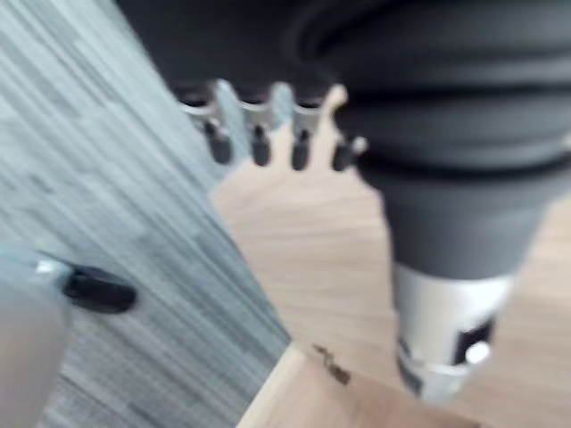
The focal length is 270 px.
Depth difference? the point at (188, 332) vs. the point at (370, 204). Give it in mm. roughly 309 millimeters
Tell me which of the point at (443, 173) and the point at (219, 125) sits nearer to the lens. the point at (443, 173)
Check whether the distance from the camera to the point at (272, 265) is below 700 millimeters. yes
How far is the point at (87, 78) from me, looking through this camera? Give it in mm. roughly 525 millimeters
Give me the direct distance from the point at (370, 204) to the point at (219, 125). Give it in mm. roughly 172 millimeters
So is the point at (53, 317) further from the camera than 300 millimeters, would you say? no
